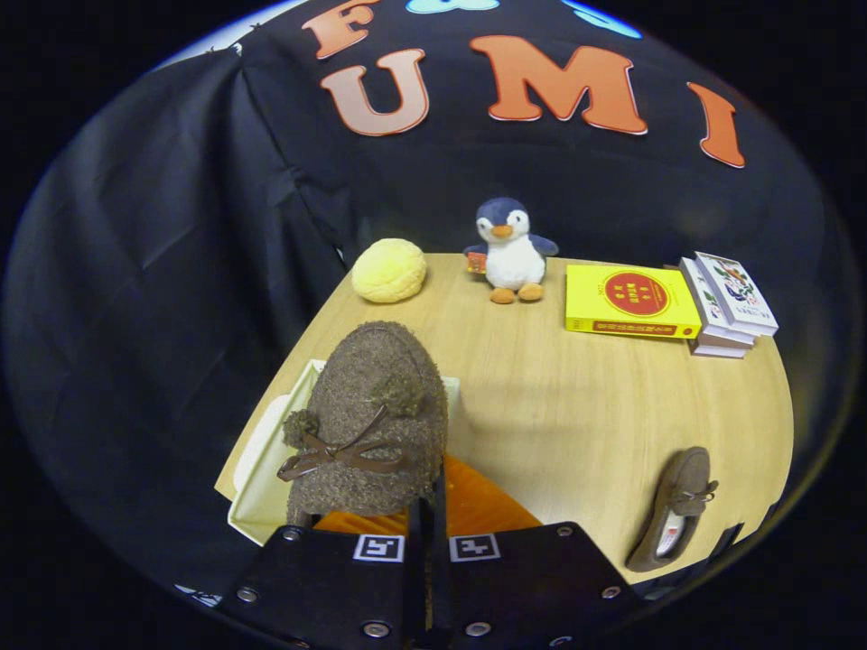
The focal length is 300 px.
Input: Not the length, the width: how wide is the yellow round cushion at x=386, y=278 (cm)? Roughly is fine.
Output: 16cm.
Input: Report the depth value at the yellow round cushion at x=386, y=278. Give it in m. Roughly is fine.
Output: 0.59m.
